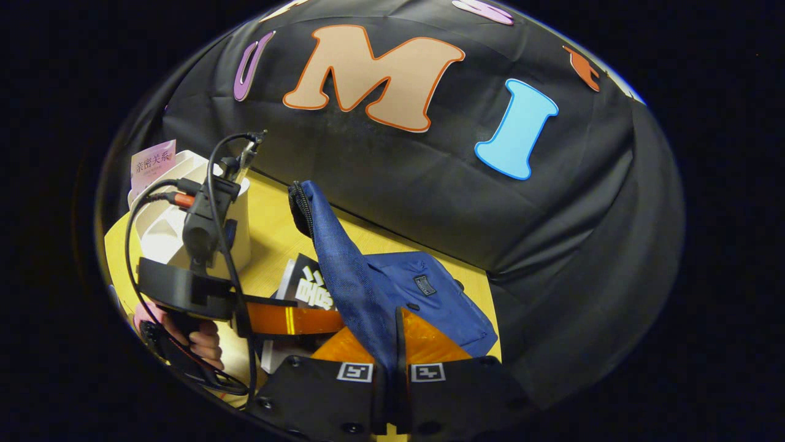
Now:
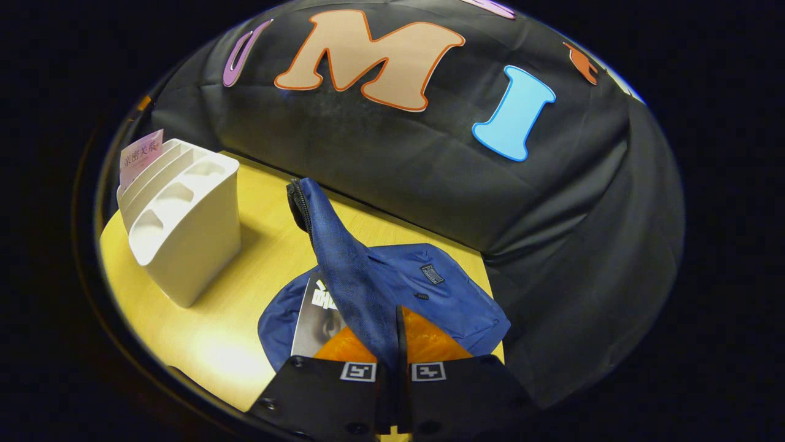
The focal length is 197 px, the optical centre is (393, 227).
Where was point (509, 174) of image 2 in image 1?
[512, 193]
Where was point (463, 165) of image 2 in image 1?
[467, 185]
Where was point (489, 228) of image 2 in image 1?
[494, 247]
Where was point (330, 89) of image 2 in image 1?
[336, 110]
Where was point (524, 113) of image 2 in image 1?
[527, 130]
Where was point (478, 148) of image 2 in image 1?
[480, 168]
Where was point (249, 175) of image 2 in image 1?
[260, 191]
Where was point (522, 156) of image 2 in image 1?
[526, 174]
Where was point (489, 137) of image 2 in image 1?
[492, 156]
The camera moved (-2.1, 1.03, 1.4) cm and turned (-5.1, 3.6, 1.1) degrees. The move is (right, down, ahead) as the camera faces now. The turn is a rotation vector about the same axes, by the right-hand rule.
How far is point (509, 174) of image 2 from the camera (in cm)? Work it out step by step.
In image 1: (512, 193)
Lens distortion: too large to triangulate
Depth by eye: about 44.2 cm
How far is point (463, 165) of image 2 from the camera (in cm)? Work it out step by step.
In image 1: (467, 185)
Lens distortion: too large to triangulate
Depth by eye: about 45.0 cm
